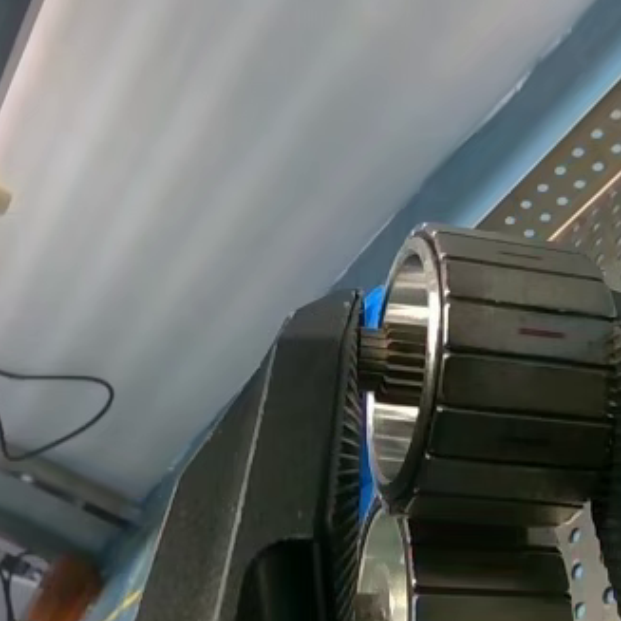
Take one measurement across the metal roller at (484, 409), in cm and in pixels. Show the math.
Physical span: about 3.4 cm
Opposite edges: (479, 521), (492, 234)
Span in pixels = sqrt((492 - 479)^2 + (521 - 234)^2) = 287 px
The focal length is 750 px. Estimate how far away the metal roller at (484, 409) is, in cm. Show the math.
Distance from the camera = focal length * physical span / span in pixels = 750 * 3.4 / 287 = 8.9 cm
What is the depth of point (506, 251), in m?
0.092
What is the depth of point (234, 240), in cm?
84.5
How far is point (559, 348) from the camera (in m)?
0.083
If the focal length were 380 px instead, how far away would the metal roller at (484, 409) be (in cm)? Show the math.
Distance from the camera = focal length * physical span / span in pixels = 380 * 3.4 / 287 = 4.5 cm
